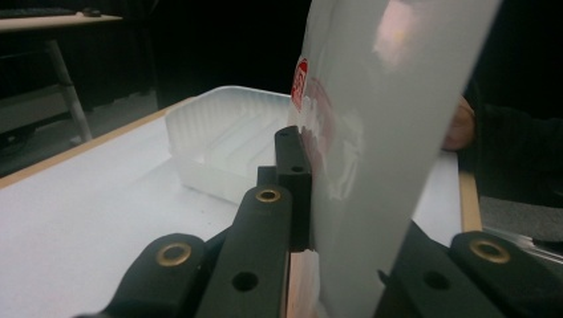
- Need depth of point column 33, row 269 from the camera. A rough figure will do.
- 26 cm
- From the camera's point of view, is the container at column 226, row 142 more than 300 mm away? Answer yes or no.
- Yes
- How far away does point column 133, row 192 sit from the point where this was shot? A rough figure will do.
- 35 cm
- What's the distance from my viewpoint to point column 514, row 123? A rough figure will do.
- 40 cm
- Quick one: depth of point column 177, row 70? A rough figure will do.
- 141 cm
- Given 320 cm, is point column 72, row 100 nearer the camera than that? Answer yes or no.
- Yes
